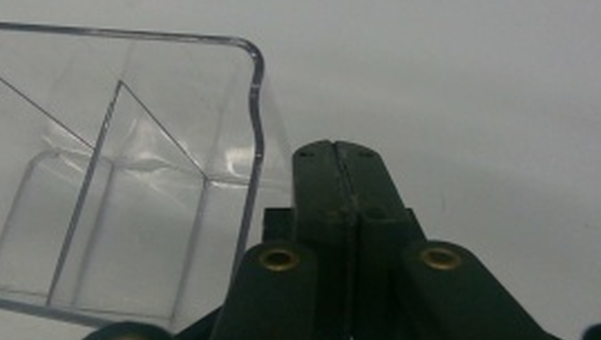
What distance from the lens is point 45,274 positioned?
0.196 metres

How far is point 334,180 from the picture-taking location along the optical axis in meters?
0.094

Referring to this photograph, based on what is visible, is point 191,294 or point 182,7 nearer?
point 191,294

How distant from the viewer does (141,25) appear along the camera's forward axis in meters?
0.233

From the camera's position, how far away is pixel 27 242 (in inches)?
7.96

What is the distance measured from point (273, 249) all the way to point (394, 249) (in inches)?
0.77

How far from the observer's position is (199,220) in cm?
19.6

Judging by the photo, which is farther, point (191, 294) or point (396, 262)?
point (191, 294)

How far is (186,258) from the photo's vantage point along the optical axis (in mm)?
191

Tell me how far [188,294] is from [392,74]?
12.2 cm

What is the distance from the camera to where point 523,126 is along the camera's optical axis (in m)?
0.193

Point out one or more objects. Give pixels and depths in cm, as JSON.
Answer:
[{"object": "box", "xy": [43, 189], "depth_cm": 21.0}]

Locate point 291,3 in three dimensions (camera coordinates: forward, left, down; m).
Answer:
(0.226, 0.004, -0.078)

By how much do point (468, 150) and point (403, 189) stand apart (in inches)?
1.18

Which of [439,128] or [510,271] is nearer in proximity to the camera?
[510,271]

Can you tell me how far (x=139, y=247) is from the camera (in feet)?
0.641

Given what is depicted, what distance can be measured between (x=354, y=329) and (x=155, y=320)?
0.125 meters

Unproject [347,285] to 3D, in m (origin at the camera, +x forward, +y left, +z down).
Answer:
(0.081, -0.008, 0.019)
